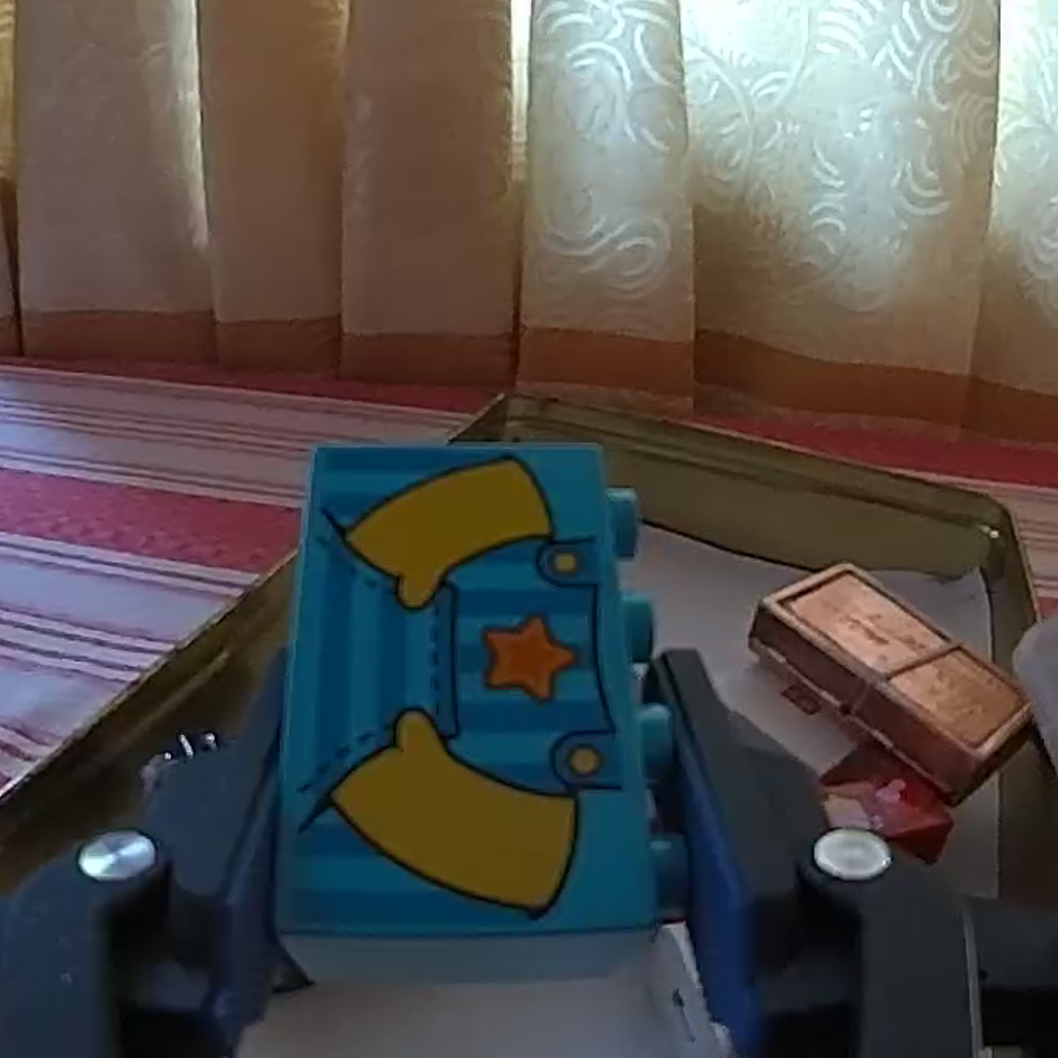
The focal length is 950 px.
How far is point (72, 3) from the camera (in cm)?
42.0
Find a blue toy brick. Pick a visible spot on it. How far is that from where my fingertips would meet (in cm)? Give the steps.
Where the fingertips would meet: pixel (481, 682), depth ≈ 13.1 cm
Blue toy brick: pixel (462, 827), depth ≈ 8.8 cm
Forward = object depth − fingertip depth = 8.8 − 13.1 = -4.3 cm
Right of the fingertips ≈ -0.2 cm
Down from the fingertips ≈ 0.4 cm
Straight-line distance = √(forward² + right² + down²) = √((-4.3)² + (-0.2)² + 0.4²) = 4.3 cm
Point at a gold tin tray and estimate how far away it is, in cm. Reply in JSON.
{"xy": [755, 497], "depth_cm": 34.1}
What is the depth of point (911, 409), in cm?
49.0
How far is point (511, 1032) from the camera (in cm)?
16.1
